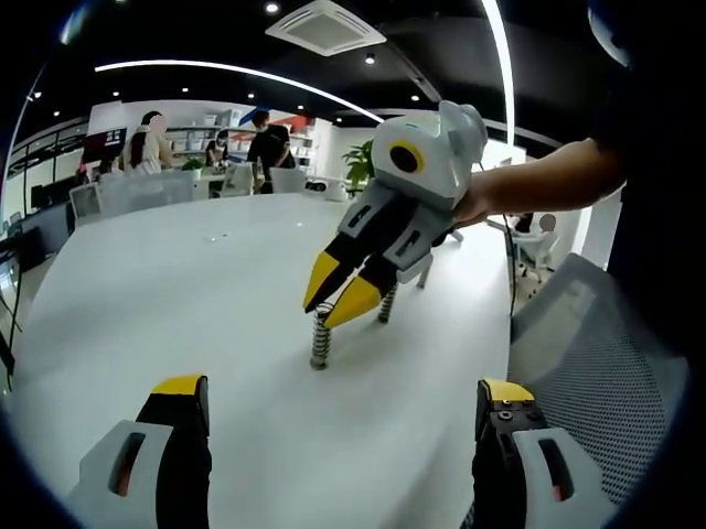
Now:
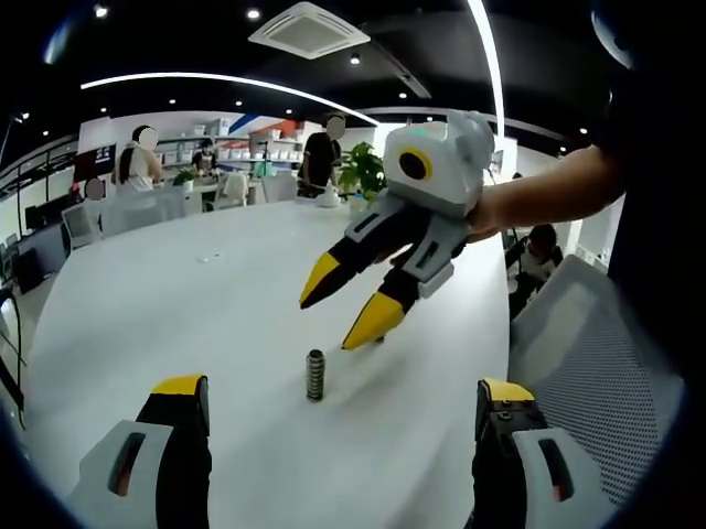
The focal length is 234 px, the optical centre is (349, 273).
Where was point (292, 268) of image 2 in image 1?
[298, 252]
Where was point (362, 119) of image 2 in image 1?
[373, 119]
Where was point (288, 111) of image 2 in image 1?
[300, 107]
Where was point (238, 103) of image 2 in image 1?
[250, 95]
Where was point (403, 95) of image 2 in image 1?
[415, 97]
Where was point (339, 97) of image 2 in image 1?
[352, 96]
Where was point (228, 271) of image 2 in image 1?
[234, 251]
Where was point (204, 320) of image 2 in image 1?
[207, 292]
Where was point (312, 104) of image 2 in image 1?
[325, 101]
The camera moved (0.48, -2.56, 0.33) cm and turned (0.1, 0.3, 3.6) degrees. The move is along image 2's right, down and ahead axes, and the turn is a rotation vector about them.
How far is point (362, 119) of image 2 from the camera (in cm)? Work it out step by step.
Match in image 1: (373, 119)
Lens distortion: too large to triangulate
Depth by eye ≈ 528.6 cm
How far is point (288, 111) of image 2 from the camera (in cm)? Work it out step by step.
Match in image 1: (300, 107)
Lens distortion: too large to triangulate
Depth by eye ≈ 477.2 cm
